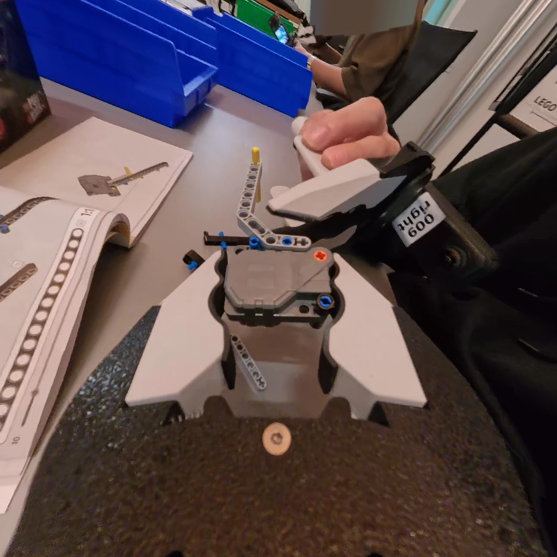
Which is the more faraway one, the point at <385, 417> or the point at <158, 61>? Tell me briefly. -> My answer is the point at <158, 61>.
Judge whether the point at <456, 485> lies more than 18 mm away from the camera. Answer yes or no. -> Yes.
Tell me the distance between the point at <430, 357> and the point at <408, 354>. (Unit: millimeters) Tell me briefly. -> Estimated: 6 mm.
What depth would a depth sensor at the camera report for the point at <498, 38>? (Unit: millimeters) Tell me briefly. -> Close to 2554 mm.
